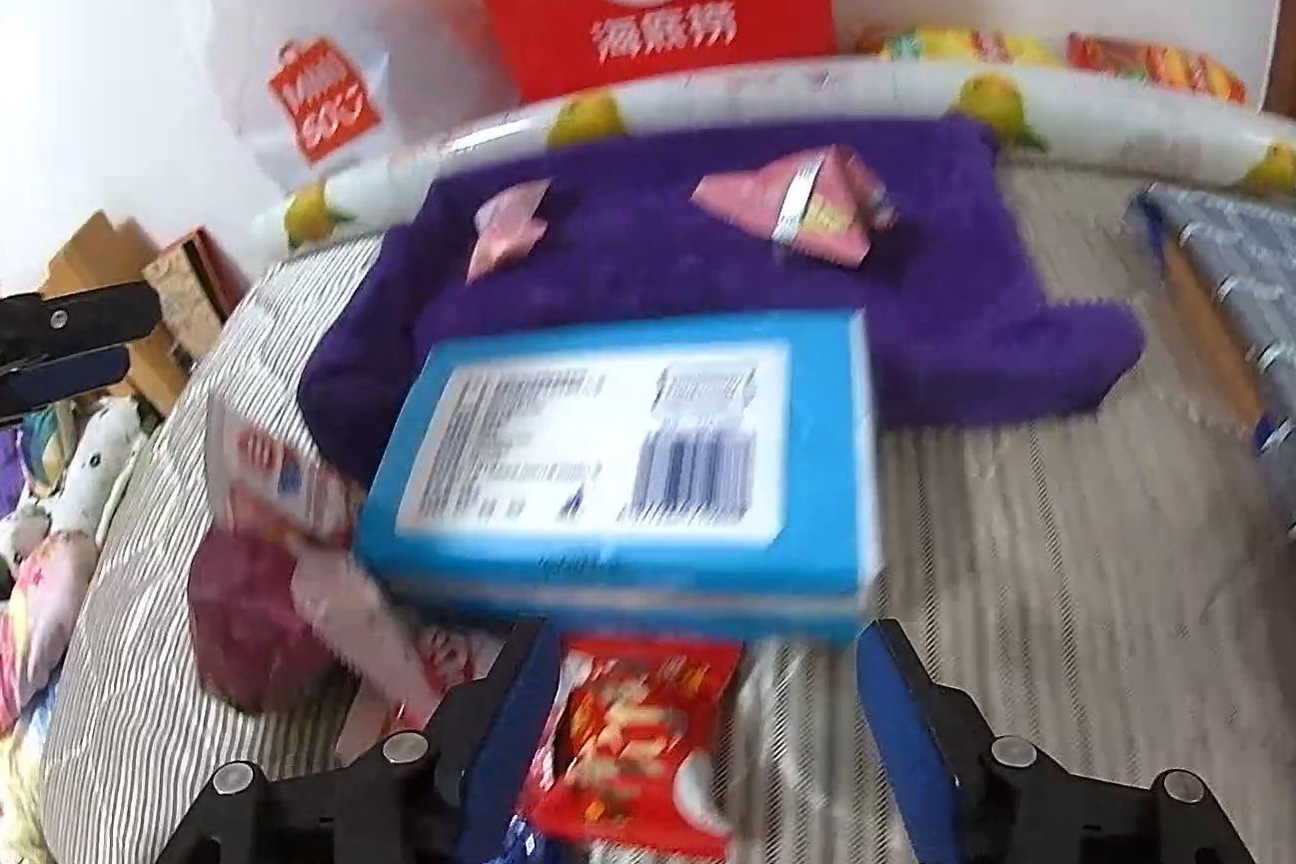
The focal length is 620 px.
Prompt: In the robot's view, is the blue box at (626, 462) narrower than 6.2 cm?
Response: no

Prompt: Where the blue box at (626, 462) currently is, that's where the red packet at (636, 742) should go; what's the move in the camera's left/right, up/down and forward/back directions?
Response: 0.2 cm left, 7.7 cm up, 0.7 cm forward

